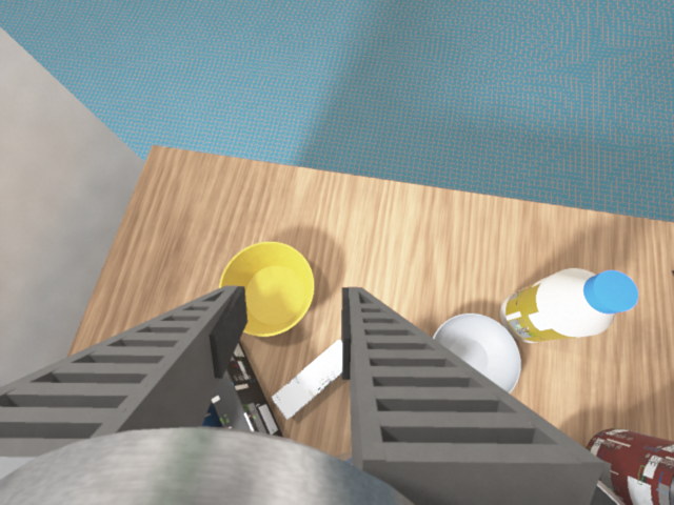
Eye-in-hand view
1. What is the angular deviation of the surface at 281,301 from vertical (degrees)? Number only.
90
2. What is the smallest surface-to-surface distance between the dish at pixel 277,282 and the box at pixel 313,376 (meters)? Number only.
0.04
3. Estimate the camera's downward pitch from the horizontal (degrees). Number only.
72
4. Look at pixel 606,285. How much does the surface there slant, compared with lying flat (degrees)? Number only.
0
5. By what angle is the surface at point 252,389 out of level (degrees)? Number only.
90
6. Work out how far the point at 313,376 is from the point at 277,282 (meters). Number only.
0.12
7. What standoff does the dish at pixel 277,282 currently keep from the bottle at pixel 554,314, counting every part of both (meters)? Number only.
0.20
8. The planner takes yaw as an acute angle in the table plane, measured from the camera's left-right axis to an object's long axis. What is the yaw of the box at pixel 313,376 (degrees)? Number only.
39
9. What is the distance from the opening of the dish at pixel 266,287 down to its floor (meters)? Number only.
0.04
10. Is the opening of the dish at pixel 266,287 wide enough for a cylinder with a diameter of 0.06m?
yes
